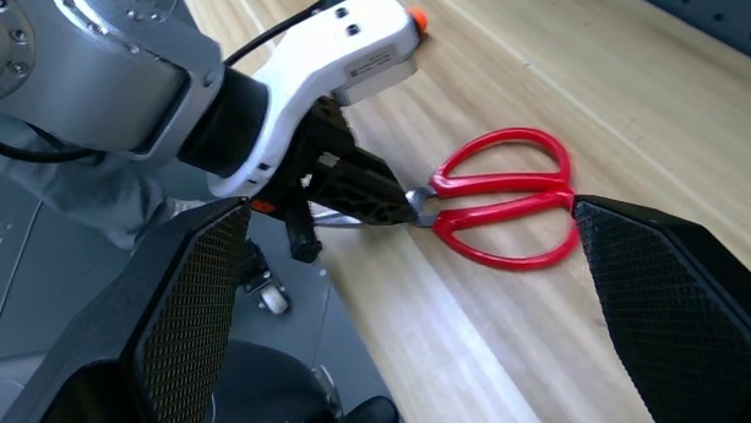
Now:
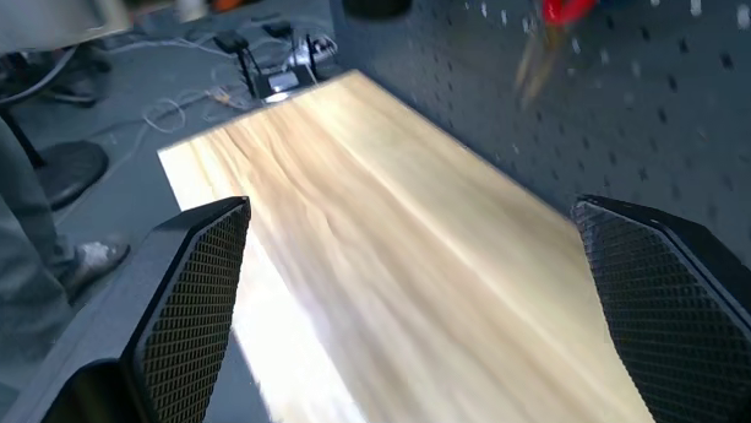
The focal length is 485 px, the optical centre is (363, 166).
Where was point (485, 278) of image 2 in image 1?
[540, 73]
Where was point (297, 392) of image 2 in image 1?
hidden
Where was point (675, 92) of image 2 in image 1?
out of view
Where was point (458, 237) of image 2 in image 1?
[509, 30]
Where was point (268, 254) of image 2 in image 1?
hidden
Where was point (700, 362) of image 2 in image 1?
on the gripper
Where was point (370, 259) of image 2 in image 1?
hidden
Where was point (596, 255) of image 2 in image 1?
on the gripper
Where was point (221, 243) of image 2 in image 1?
on the gripper
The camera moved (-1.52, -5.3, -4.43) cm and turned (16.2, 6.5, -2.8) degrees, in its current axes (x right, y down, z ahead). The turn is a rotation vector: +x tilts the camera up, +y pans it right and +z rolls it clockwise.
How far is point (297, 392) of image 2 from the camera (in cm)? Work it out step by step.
Same point in image 1: hidden, so can't triangulate
Depth by eye ~ 33.4 cm
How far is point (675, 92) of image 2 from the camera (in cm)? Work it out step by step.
Same point in image 1: out of view, so can't triangulate
Depth by eye ~ 27.1 cm
